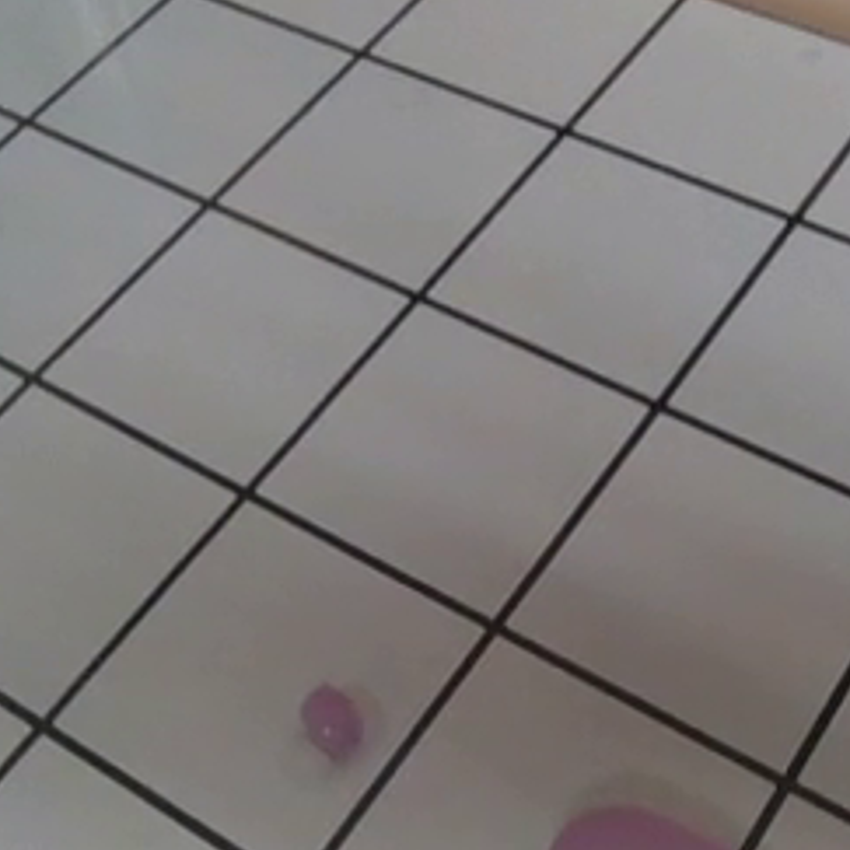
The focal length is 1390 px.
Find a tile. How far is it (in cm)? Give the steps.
Pixel: (736, 96)
Opposite edges: (638, 58), (846, 139)
Span in the image = sqrt((846 - 638)^2 + (139 - 58)^2) = 223 px
Physical span: about 9.3 cm
Depth = focal length * physical span / span in the image = 1390 * 9.3 / 223 = 58.0 cm
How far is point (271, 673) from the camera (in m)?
0.424
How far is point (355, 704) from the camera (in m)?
0.414
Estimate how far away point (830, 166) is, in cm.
51.9
